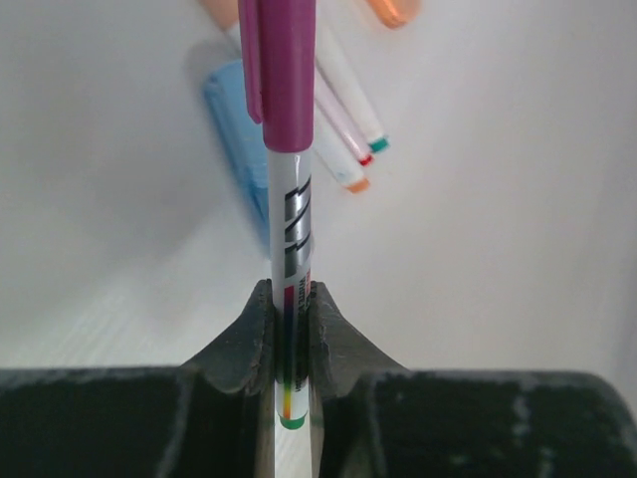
depth check: the point at 193,306 beyond the point at 46,224? -> Yes
Along the viewing direction, how far away is the point at 518,251? Tell me briefly. -> Looking through the camera, the point at 518,251 is about 12.6 inches away.
Is the point at 364,203 nearer than 6.2 inches to the camera or not? -> No
